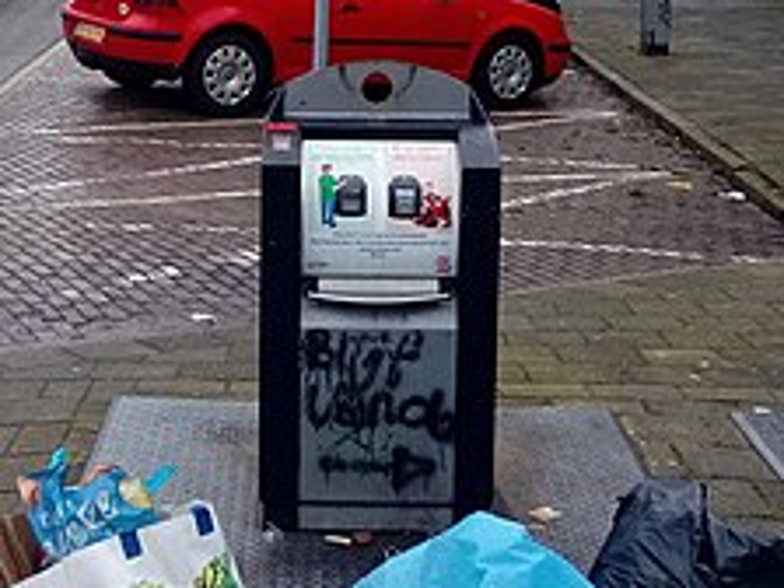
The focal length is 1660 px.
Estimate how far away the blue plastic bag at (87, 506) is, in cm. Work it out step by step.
Opposite edges: (19, 483), (169, 482)
Actual size: about 31.4 cm
Size in the image = sqrt((169 - 19)^2 + (483 - 482)^2) = 150 px
Distance = focal length * actual size / size in the image = 1660 * 31.4 / 150 = 347.5 cm
